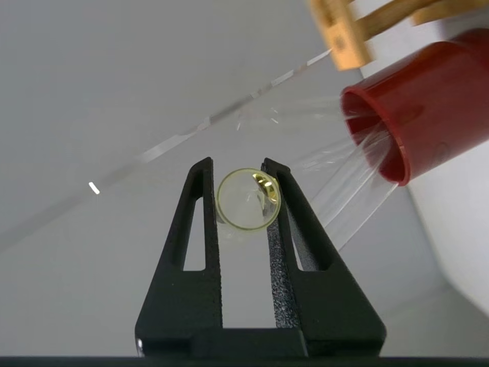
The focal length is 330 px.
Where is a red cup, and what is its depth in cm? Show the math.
Position in the image: (442, 98)
Edge pixels: (416, 52), (469, 149)
Size in pixels = √((469 - 416)² + (149 - 52)²) = 111 px
True size ≈ 7.4 cm
Distance from the camera = focal length × true size / size in pixels = 330 × 7.4 / 111 = 22.0 cm
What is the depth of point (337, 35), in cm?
21.3
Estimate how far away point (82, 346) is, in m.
0.536
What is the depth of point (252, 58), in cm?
41.4
